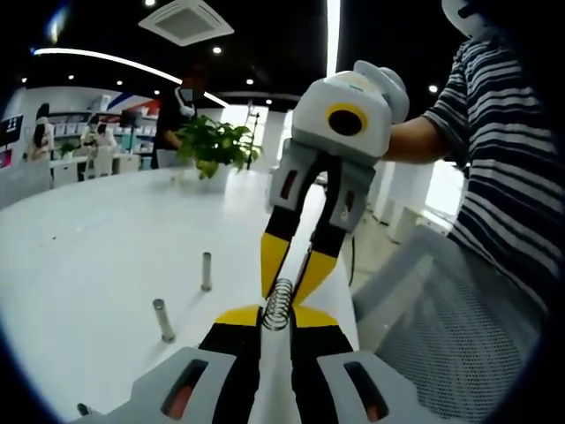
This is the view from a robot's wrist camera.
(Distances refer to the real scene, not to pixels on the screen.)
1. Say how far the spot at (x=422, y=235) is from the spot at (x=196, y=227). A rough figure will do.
My estimate is 46 centimetres.
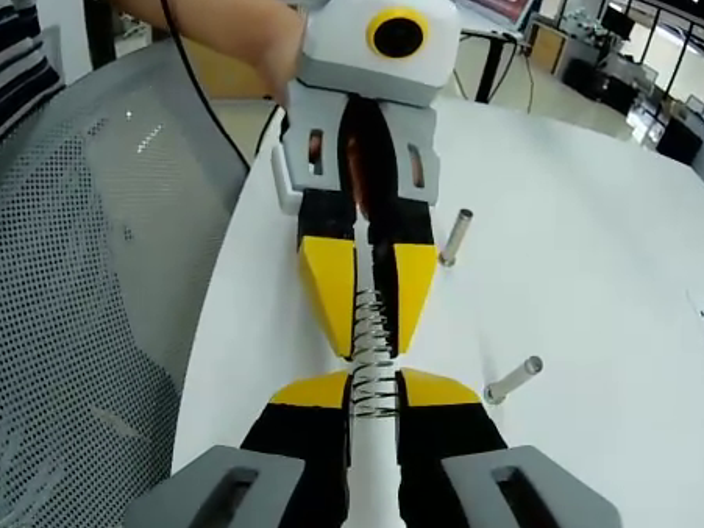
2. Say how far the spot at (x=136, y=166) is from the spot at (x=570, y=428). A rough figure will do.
My estimate is 40 centimetres.
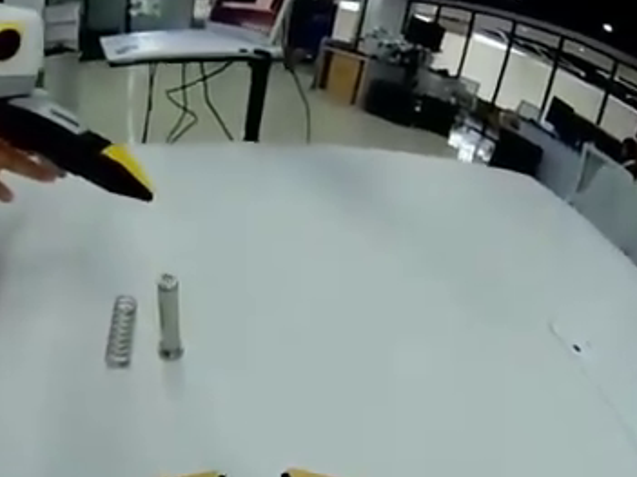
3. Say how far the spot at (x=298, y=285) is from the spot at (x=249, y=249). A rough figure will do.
My estimate is 6 centimetres.
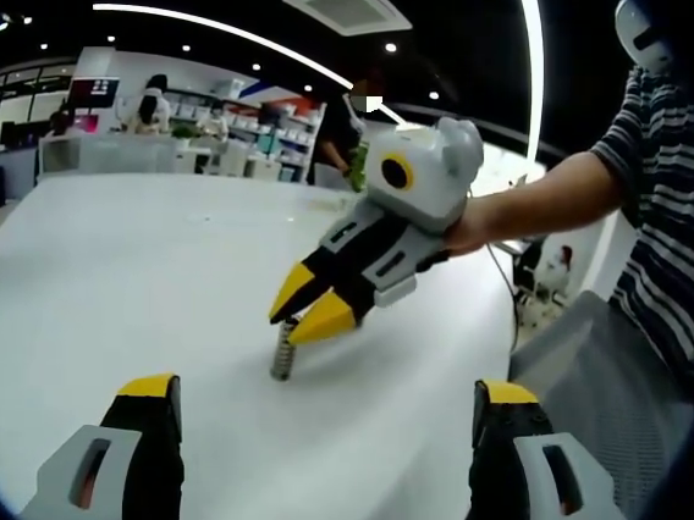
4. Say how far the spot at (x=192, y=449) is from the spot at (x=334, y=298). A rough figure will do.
My estimate is 15 centimetres.
